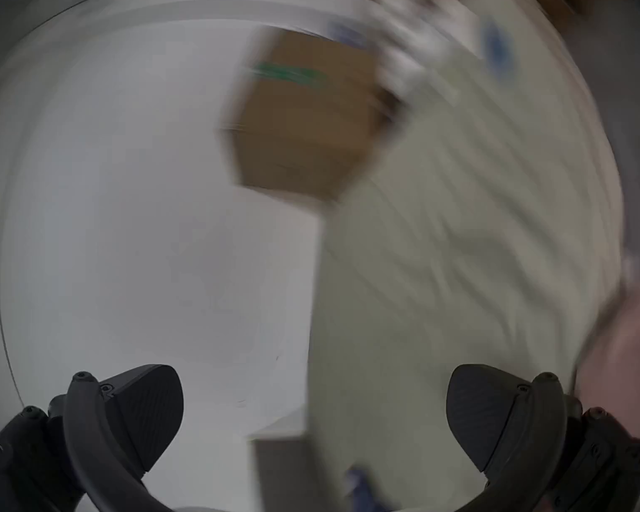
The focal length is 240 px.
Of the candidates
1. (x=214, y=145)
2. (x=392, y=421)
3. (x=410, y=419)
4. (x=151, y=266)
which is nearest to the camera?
(x=410, y=419)

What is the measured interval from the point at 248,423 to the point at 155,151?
167.7 centimetres

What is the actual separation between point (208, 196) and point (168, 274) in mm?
459

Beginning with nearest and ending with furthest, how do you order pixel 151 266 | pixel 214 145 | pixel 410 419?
pixel 410 419 < pixel 151 266 < pixel 214 145

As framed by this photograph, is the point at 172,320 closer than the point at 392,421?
No

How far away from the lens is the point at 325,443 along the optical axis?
1.042 m

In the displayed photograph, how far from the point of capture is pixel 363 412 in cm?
58.7

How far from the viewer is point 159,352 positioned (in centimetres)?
102.8

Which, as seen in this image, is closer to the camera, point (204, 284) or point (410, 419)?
point (410, 419)

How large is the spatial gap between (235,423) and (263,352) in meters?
0.527

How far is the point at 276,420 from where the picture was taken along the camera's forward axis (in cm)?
122.7

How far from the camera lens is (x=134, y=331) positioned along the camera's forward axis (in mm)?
983

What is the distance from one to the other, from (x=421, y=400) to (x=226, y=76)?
1.769m

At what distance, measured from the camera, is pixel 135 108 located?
95.7cm

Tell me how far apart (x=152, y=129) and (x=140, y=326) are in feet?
3.620

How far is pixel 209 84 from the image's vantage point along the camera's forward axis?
1.105 m

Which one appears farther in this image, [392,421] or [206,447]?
[206,447]

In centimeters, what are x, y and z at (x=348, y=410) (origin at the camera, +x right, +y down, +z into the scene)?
(10.1, 52.1, 69.4)

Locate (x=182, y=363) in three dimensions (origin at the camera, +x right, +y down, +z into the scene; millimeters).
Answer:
(-743, 585, 1067)

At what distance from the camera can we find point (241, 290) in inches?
46.69

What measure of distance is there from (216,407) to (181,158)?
142.5 centimetres

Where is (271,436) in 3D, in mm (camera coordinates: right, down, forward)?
(-301, 1151, 1215)

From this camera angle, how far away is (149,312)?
1.020 meters
